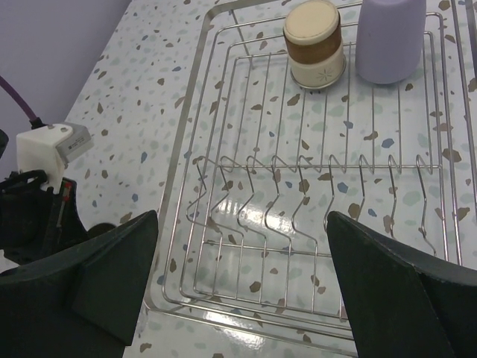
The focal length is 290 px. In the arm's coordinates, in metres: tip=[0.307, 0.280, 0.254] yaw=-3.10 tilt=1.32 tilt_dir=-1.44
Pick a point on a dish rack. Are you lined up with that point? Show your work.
Dish rack: pixel (272, 154)
Spot straight below the gripper: (312, 274)
Offset right in the picture ≈ -0.040 m
Offset up in the picture ≈ 0.168 m
Picture right, in the arm's axes = (cos(yaw), sin(yaw)) = (cos(-3.10), sin(-3.10)) = (-0.999, -0.042)
Picture up, in the arm's axes = (-sin(yaw), cos(yaw)) = (0.042, -0.999)
Move = offset right * picture right + offset up * picture up = -0.040 * (-0.999, -0.042) + 0.168 * (0.042, -0.999) = (0.047, -0.166) m
Target = tip + move = (0.307, 0.280) + (0.047, -0.166) = (0.354, 0.114) m
Length of the move = sqrt(0.047^2 + (-0.166)^2) = 0.173 m
Lined up (within 0.02 m)? 0.173 >= 0.02, so no
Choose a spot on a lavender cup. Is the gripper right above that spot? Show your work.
Lavender cup: pixel (391, 25)
Spot straight below the gripper: (312, 274)
Offset right in the picture ≈ 0.123 m
Offset up in the picture ≈ 0.228 m
Picture right, in the arm's axes = (cos(yaw), sin(yaw)) = (cos(-3.10), sin(-3.10)) = (-0.999, -0.042)
Picture up, in the arm's axes = (-sin(yaw), cos(yaw)) = (0.042, -0.999)
Move = offset right * picture right + offset up * picture up = 0.123 * (-0.999, -0.042) + 0.228 * (0.042, -0.999) = (-0.113, -0.233) m
Target = tip + move = (0.307, 0.280) + (-0.113, -0.233) = (0.194, 0.047) m
Length of the move = sqrt((-0.113)^2 + (-0.233)^2) = 0.259 m
Lined up (within 0.02 m)? 0.259 >= 0.02, so no
